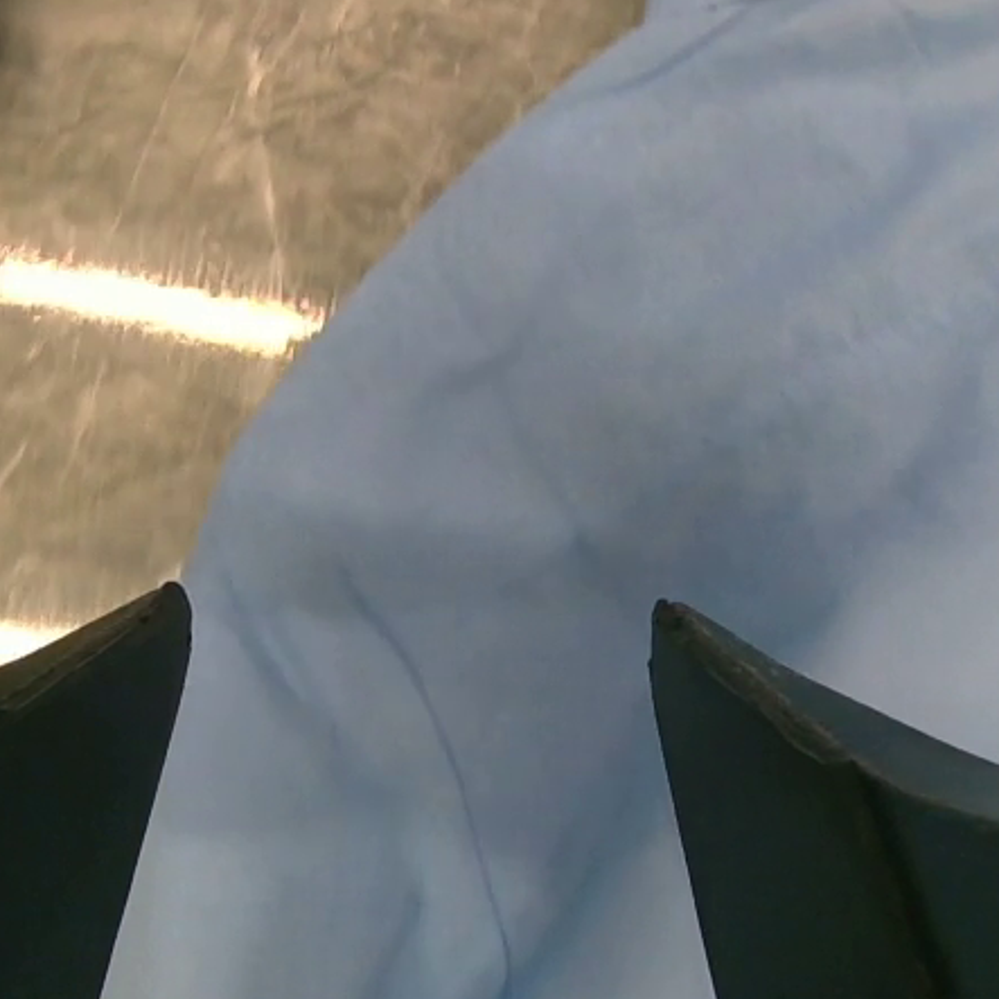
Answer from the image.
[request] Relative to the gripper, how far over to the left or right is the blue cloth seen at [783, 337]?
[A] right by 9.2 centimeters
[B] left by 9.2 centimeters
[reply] A
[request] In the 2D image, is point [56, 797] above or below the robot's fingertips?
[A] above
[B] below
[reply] B
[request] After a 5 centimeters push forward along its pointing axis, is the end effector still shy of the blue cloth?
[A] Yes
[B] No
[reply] A
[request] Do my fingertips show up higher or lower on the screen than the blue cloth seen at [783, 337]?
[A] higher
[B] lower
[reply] B
